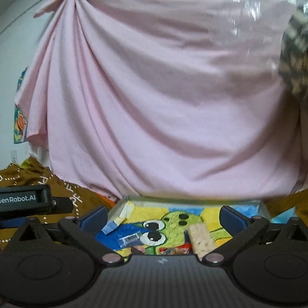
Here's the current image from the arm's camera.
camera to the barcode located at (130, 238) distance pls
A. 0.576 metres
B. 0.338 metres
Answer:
B.
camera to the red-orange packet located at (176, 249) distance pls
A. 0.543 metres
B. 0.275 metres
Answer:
B.
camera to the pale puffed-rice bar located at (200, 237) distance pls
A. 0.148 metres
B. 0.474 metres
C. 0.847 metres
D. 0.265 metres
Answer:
D.
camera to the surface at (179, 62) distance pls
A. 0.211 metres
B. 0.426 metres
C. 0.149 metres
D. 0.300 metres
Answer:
B.
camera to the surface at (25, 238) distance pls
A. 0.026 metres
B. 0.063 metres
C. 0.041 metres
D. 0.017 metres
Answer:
B.
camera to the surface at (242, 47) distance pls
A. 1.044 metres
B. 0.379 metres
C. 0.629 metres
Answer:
B.
